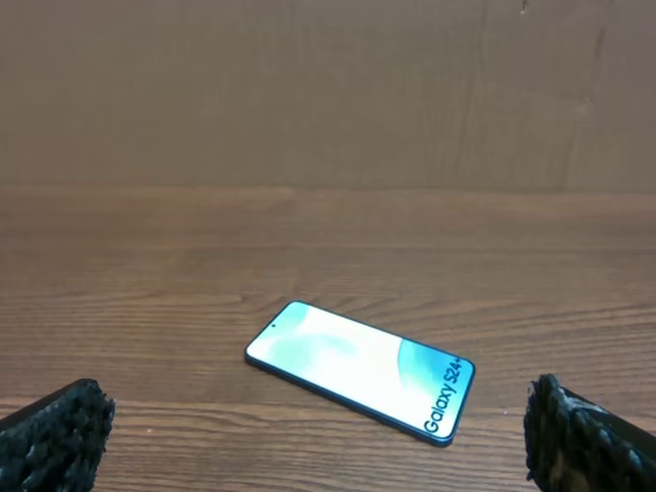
Question: Point (282, 111) — depth (centimetres)? Format: JSON
Answer: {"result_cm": 57.9}

Question: Is point (502, 234) farther from the camera than point (571, 431)? Format: JSON
Answer: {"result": true}

Question: Guess how far point (522, 258) is from the lens. [centimetres] Format: JSON
Answer: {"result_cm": 46.5}

Question: Estimate how far from the lens point (592, 97) is. [centimetres] Format: JSON
Answer: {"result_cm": 56.3}

